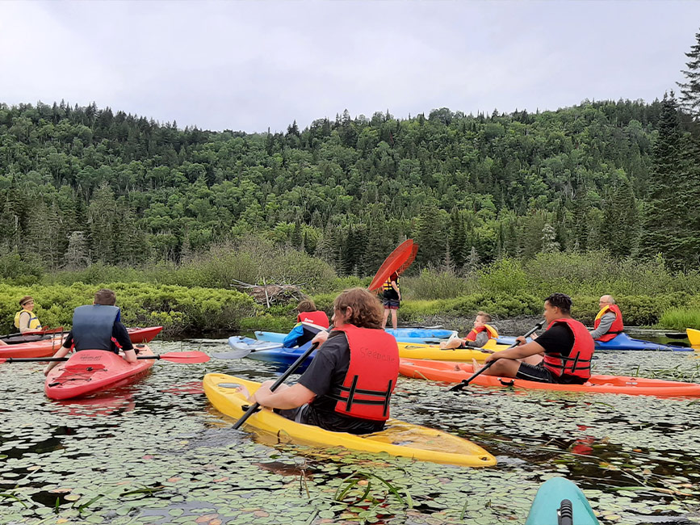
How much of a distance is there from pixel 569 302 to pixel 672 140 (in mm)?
33962

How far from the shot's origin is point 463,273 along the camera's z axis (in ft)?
187

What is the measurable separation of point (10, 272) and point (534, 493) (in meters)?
24.9

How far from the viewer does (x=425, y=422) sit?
580 centimetres

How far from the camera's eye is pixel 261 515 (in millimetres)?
3216

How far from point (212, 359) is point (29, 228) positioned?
41.7 m

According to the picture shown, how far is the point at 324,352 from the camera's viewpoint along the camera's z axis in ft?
13.7

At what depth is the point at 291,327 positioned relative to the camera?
1805 cm

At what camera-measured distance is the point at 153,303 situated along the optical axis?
16206 mm

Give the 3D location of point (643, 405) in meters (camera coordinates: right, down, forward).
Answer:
(3.24, 1.58, 6.46)

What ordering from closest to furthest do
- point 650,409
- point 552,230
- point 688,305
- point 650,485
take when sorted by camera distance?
point 650,485 < point 650,409 < point 688,305 < point 552,230

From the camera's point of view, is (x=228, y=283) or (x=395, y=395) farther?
(x=228, y=283)

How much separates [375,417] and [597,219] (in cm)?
7040

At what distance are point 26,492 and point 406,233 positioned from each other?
76.0 metres

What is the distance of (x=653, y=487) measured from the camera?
12.2 ft

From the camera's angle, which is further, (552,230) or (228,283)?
(552,230)

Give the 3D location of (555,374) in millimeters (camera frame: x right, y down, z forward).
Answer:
(2505, 1367, 7141)

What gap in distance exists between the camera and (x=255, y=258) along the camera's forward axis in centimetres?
2445

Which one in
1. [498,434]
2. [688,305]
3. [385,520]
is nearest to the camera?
[385,520]

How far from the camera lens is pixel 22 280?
21984 millimetres

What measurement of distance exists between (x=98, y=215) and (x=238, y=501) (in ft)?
217

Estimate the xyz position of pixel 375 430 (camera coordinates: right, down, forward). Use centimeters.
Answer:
(20, 132, 459)

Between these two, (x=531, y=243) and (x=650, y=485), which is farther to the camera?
(x=531, y=243)
